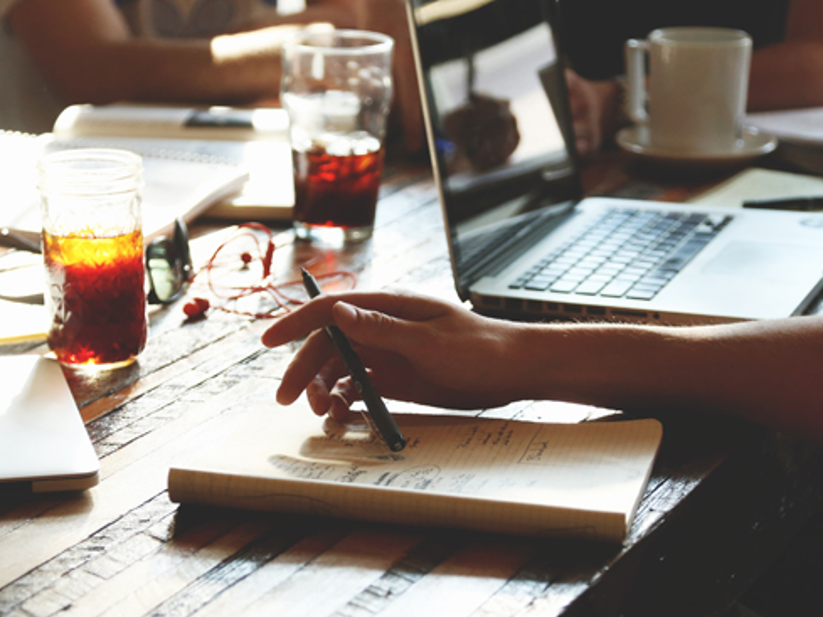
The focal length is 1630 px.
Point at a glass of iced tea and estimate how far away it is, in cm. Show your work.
Position in the image: (95, 256)
Opposite edges: (90, 150), (100, 369)
Size in pixels = √((100 - 90)² + (369 - 150)²) = 219 px
Real size ≈ 12.2 cm
Distance = focal length × real size / size in pixels = 1630 × 12.2 / 219 = 90.8 cm
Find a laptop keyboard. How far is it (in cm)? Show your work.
Position in the image: (625, 254)
Opposite edges: (509, 286), (731, 221)
Size in pixels = √((731 - 509)² + (286 - 221)²) = 231 px
Real size ≈ 15.4 cm
Distance = focal length × real size / size in pixels = 1630 × 15.4 / 231 = 108.7 cm
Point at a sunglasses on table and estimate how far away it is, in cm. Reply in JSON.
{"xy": [155, 268], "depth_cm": 102.0}
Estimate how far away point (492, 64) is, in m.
1.118
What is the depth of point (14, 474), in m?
0.771
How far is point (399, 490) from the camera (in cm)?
75.0
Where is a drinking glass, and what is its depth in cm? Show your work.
Position in the image: (337, 130)
Opposite edges: (334, 244), (339, 31)
Size in pixels = √((339 - 334)² + (244 - 31)²) = 213 px
Real size ≈ 15.5 cm
Distance = focal length × real size / size in pixels = 1630 × 15.5 / 213 = 118.6 cm
